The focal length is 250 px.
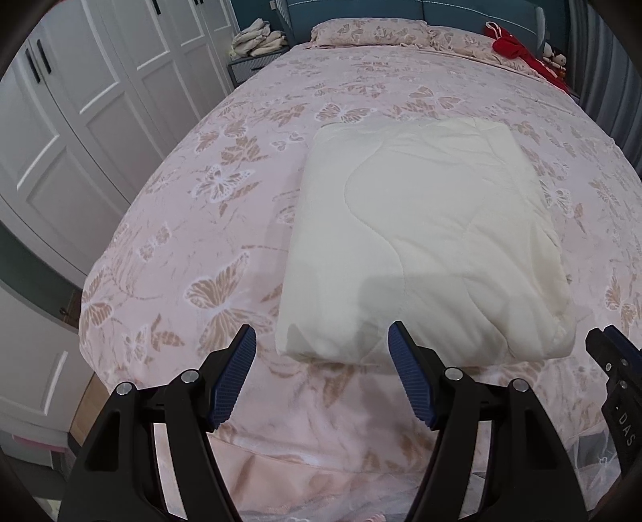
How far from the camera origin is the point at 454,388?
0.064 metres

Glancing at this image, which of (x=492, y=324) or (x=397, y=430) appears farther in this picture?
(x=397, y=430)

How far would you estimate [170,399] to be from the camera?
58mm

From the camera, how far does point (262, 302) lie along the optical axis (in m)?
0.269

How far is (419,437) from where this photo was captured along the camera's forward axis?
6.78 inches

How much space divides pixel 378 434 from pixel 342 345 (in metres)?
0.115

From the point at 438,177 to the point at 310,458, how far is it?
0.266m

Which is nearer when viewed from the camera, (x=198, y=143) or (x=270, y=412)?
(x=270, y=412)

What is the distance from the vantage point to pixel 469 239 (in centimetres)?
14.1

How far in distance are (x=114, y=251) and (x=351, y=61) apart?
1.036m

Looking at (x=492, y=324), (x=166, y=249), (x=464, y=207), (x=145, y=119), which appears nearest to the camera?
(x=492, y=324)

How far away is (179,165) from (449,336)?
588 millimetres

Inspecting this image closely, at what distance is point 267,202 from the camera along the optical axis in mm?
356

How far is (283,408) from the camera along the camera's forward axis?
0.205 metres

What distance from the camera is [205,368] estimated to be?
77mm

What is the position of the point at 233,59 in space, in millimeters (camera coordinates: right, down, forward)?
(-668, -1543, 1337)

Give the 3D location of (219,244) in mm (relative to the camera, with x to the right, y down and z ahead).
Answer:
(-141, -24, 325)

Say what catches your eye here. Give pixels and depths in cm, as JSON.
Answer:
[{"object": "bed", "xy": [224, 225], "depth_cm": 34.2}]
